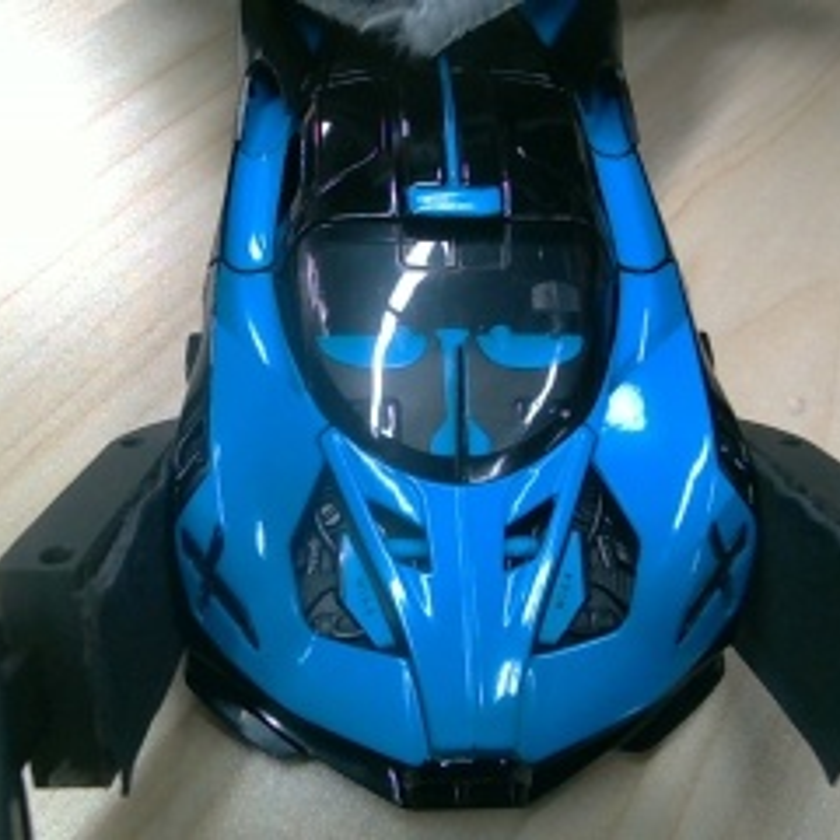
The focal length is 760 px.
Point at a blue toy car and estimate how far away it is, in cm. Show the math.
Pixel: (463, 505)
Edges: (187, 404), (726, 404)
Span in the image = 726 - 187 = 539 px
Real span ≈ 5.9 cm
Distance from the camera = focal length × real span / span in the image = 760 × 5.9 / 539 = 8.3 cm
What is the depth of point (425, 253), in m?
0.09
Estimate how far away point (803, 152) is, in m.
0.15
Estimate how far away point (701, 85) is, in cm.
16.0
